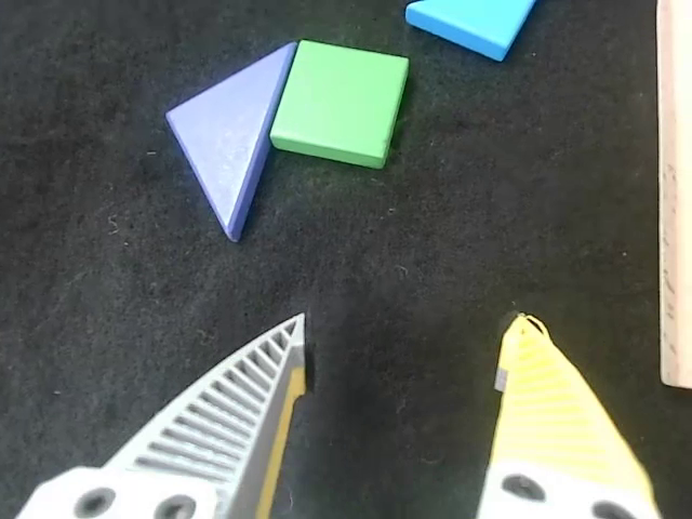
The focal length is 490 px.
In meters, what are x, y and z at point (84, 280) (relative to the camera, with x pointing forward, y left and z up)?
(0.160, 0.081, -0.009)

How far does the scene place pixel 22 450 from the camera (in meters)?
0.153

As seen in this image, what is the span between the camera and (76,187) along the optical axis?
16.5 centimetres

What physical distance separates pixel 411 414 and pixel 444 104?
9.8 centimetres

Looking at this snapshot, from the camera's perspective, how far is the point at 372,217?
15.6 cm

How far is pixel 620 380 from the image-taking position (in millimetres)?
143

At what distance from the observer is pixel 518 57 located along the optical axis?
0.528 feet

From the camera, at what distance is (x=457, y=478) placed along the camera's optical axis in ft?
0.467

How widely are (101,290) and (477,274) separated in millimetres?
120

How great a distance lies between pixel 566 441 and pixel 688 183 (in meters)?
0.103

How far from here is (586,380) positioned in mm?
145

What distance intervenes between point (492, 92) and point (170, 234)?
0.114 metres

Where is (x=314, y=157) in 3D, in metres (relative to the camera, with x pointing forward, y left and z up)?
(0.161, 0.007, 0.031)

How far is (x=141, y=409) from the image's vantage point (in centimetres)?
15.2

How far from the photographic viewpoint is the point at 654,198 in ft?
0.495

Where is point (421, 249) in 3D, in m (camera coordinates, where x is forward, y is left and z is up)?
(0.154, -0.027, 0.001)

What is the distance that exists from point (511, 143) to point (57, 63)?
6.18 inches
